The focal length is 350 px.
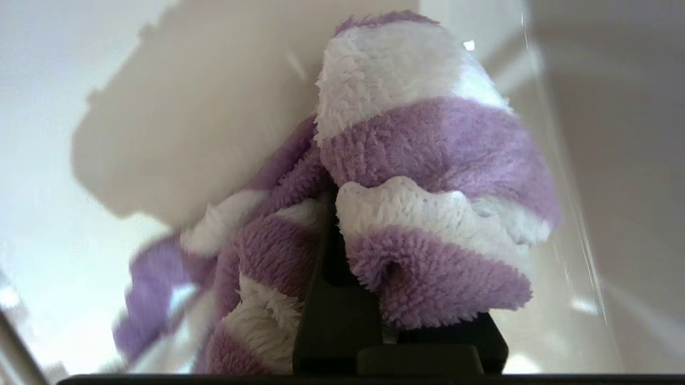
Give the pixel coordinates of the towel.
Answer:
[423,139]

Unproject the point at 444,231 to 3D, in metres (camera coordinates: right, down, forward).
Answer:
(0.024, 0.008, 0.081)

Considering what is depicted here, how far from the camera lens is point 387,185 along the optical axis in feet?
0.291

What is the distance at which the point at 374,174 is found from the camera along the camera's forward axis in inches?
3.61

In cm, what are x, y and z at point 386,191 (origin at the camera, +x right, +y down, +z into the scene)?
(1.1, -0.1, 8.8)

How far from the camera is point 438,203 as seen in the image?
3.34 inches

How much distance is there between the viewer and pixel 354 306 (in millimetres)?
79

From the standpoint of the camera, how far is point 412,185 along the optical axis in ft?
0.287

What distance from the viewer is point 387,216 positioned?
83 mm

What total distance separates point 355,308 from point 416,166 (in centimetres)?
4.0

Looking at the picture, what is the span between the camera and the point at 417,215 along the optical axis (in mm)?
83

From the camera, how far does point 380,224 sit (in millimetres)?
81
